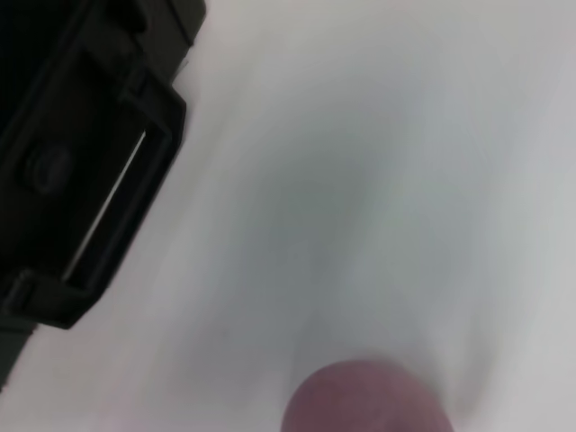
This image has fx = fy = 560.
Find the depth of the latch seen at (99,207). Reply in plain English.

The depth is 0.272 m.

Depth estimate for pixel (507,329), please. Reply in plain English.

That's 0.248 m.

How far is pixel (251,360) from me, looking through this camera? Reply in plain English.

That's 0.257 m.

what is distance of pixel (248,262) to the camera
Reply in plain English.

The camera is 0.265 m from pixel (248,262).

